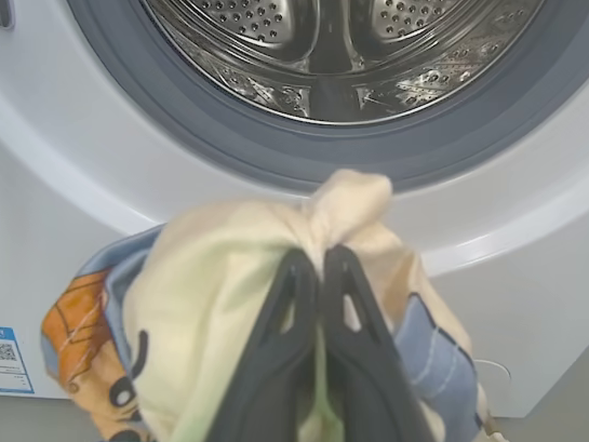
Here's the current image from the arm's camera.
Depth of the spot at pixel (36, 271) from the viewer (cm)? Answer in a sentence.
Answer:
The spot at pixel (36, 271) sits 40.2 cm from the camera.
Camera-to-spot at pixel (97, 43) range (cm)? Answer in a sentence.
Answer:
The spot at pixel (97, 43) has a depth from the camera of 29.8 cm.
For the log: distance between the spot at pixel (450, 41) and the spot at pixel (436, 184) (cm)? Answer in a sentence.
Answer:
The distance of the spot at pixel (450, 41) from the spot at pixel (436, 184) is about 30.2 cm.
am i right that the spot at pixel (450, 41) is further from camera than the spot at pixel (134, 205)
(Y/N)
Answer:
Y
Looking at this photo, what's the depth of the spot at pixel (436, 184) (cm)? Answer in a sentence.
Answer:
The camera is separated from the spot at pixel (436, 184) by 37.8 cm.
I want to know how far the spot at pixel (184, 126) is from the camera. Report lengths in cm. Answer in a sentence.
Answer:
From where the picture was taken, the spot at pixel (184, 126) is about 33.9 cm away.
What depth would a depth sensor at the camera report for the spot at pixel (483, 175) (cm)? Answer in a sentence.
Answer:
The spot at pixel (483, 175) lies at roughly 37.2 cm from the camera.
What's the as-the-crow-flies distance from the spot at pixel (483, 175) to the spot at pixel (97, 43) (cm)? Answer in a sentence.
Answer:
In the real scene, the spot at pixel (483, 175) and the spot at pixel (97, 43) are separated by 26.6 cm, point to point.
